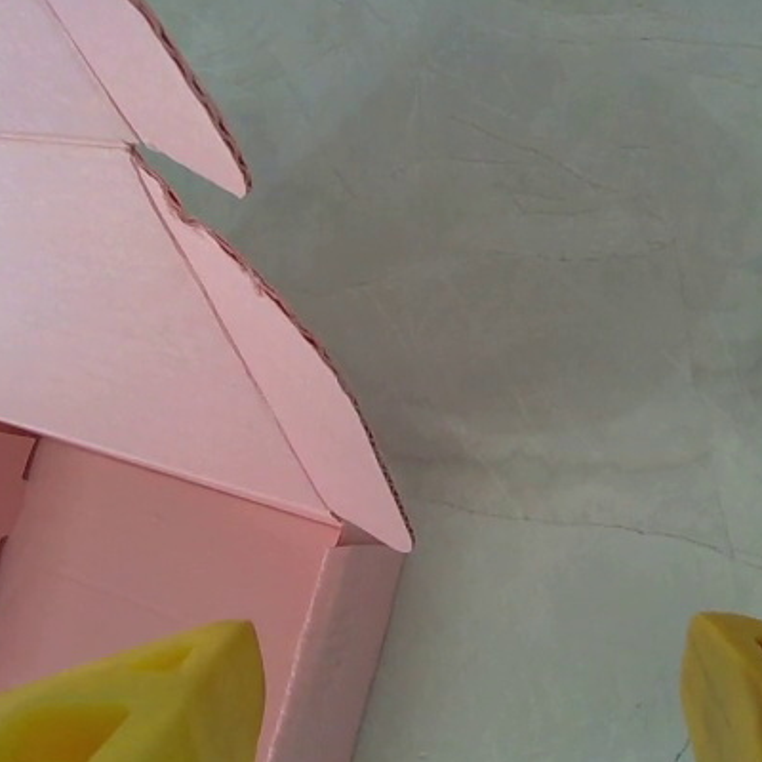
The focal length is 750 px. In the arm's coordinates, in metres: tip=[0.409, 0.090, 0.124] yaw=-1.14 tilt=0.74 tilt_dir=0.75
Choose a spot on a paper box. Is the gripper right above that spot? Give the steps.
Paper box: at (12, 61)
Where the gripper would land: (586, 607)
Error right in the image ≈ -0.054 m
Error up in the image ≈ 0.077 m
Image right, in the arm's axes = (cos(yaw), sin(yaw)) = (cos(-1.14), sin(-1.14)) = (0.418, -0.909)
Image up, in the arm's axes = (-sin(yaw), cos(yaw)) = (0.909, 0.418)
Move = error right × image right + error up × image up = -0.054 × (0.418, -0.909) + 0.077 × (0.909, 0.418) = (0.047, 0.081) m
New position = tip + move = (0.409, 0.090) + (0.047, 0.081) = (0.456, 0.171) m
Distance to move = √(0.047² + 0.081²) = 0.094 m
Lined up (within 0.02 m)? 0.094 ≥ 0.02, so no
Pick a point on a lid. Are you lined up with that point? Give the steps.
Lid: at (40, 288)
Where the gripper would land: (586, 607)
Error right in the image ≈ -0.097 m
Error up in the image ≈ 0.068 m
Image right, in the arm's axes = (cos(yaw), sin(yaw)) = (cos(-1.14), sin(-1.14)) = (0.418, -0.909)
Image up, in the arm's axes = (-sin(yaw), cos(yaw)) = (0.909, 0.418)
Move = error right × image right + error up × image up = -0.097 × (0.418, -0.909) + 0.068 × (0.909, 0.418) = (0.021, 0.117) m
New position = tip + move = (0.409, 0.090) + (0.021, 0.117) = (0.430, 0.207) m
Distance to move = √(0.021² + 0.117²) = 0.119 m
Lined up (within 0.02 m)? 0.119 ≥ 0.02, so no
